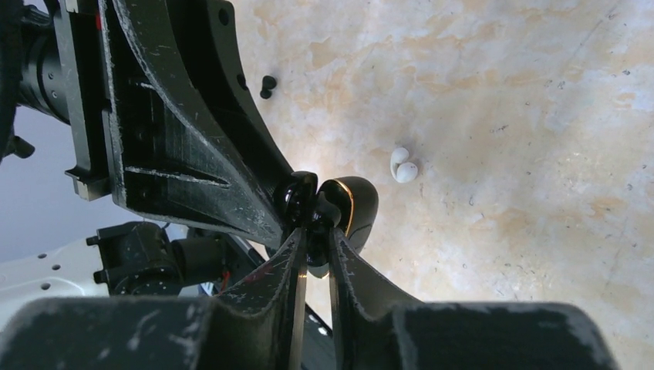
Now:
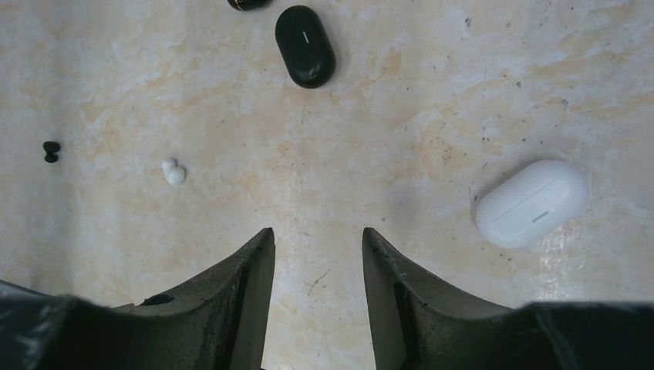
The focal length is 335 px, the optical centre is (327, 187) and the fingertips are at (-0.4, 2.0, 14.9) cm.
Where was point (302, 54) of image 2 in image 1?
out of view
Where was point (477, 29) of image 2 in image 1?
out of view
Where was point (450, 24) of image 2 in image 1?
out of view
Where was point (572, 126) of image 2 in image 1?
out of view
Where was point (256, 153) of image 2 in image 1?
[545, 193]
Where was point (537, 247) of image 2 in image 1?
out of view
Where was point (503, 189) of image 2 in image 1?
out of view
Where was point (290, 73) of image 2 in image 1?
out of view
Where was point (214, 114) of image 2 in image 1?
[492, 112]
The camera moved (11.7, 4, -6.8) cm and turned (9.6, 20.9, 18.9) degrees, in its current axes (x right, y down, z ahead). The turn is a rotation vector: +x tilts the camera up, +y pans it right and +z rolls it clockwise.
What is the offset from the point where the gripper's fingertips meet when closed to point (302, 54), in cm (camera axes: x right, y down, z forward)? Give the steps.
In image 1: out of view, so can't triangulate
Estimated depth ≈ 25.5 cm
Right of the camera = (x - centre x) × depth / focal length = (302 - 327) × 25.5 / 335 = -1.9 cm
Down from the camera = (y - centre y) × depth / focal length = (54 - 187) × 25.5 / 335 = -10.1 cm
From the fingertips = (right, down, depth) - fingertips = (-1.9, -10.1, 25.5) - (-0.4, 2.0, 14.9) = (-1.5, -12.1, 10.6) cm
Is that point where the fingertips would close? no
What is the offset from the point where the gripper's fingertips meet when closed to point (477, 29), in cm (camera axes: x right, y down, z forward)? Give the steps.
In image 1: out of view, so can't triangulate
Estimated depth ≈ 23.0 cm
Right of the camera ≈ 10.4 cm
Down from the camera ≈ -11.0 cm
From the fingertips = (right, down, depth) - fingertips = (10.4, -11.0, 23.0) - (-0.4, 2.0, 14.9) = (10.8, -13.0, 8.1) cm
Is that point where the fingertips would close? no
